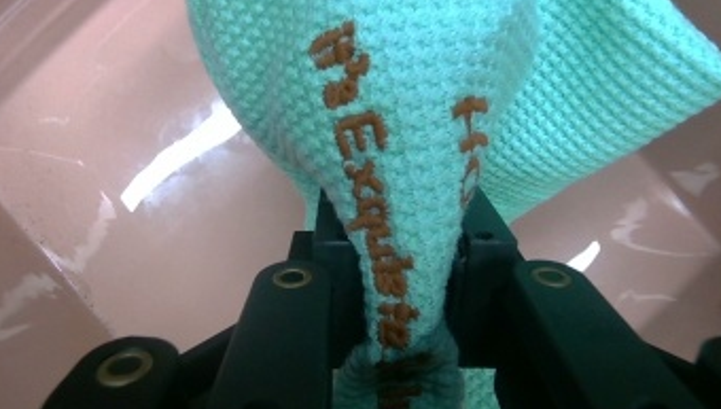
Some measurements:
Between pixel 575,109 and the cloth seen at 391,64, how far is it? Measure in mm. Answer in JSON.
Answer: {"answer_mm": 46}
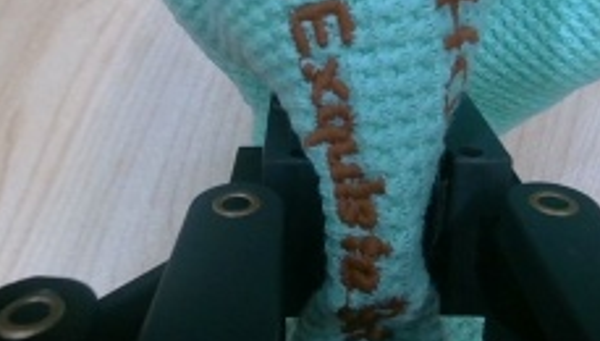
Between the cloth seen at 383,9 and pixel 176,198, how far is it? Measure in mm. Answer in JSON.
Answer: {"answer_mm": 135}
